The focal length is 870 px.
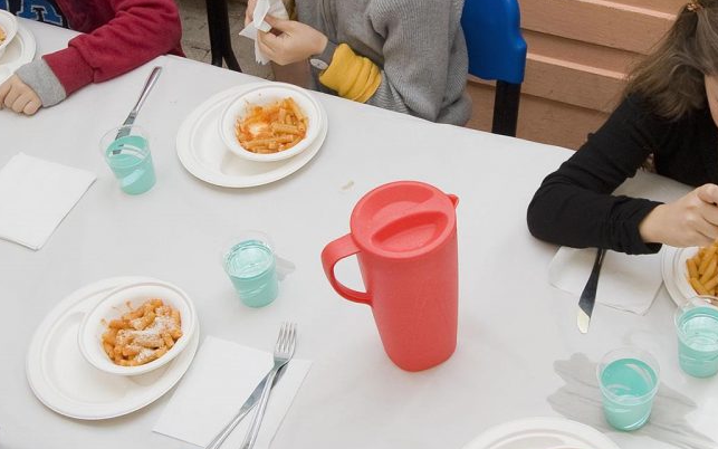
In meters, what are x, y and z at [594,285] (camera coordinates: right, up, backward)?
(0.37, -0.10, -1.38)

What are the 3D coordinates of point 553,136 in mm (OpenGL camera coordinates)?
(675, 304, -3002)

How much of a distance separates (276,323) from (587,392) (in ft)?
1.63

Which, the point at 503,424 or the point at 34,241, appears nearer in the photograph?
the point at 503,424

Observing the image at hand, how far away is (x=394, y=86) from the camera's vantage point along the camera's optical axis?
188cm

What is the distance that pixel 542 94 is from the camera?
2.88 metres

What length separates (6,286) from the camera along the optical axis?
154 centimetres

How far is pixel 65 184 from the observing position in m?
1.70

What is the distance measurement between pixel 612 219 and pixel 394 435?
0.48 m

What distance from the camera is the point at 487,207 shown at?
1.52 meters

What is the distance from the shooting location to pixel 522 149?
1.62m

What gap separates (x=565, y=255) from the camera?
142 cm

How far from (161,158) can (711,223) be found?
3.36ft

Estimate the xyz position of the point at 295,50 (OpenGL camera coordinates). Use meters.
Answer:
(-0.14, 0.37, -1.87)

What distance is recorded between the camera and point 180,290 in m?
1.44

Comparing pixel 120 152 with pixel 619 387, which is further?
pixel 120 152

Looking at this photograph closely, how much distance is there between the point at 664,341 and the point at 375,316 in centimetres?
44

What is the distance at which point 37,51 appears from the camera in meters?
1.99

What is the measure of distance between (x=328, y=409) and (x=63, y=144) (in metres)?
0.87

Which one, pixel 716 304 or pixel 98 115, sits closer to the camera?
pixel 716 304

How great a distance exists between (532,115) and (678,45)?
1543mm
